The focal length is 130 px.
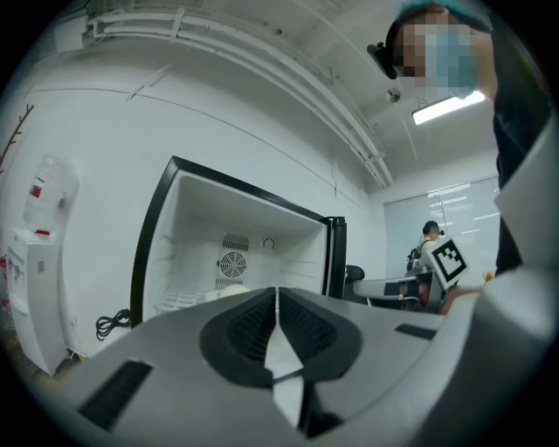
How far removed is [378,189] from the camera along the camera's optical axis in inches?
90.81

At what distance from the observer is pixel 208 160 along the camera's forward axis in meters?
0.804

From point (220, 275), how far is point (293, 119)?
183.7 centimetres

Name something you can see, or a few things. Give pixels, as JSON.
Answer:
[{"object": "plate", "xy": [230, 292]}, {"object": "white bottle-topped water dispenser", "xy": [40, 261]}]

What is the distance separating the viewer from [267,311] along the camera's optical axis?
90 millimetres

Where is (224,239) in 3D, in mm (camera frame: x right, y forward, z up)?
(-173, 402, -55)

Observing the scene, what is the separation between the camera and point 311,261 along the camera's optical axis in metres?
0.369

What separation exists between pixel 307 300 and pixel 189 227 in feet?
1.288

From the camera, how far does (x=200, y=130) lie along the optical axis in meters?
0.786

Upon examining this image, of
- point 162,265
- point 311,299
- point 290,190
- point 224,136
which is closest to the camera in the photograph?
point 311,299

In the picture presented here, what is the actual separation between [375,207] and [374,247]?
814 mm

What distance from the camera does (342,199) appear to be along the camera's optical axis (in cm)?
171.6

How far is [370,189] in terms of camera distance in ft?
8.035

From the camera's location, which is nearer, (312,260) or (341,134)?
(312,260)

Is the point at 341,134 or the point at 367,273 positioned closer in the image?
the point at 341,134

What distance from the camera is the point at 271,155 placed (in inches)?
44.59

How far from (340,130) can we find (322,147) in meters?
0.330

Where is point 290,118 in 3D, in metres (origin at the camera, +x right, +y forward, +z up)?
(0.141, 1.376, 1.290)
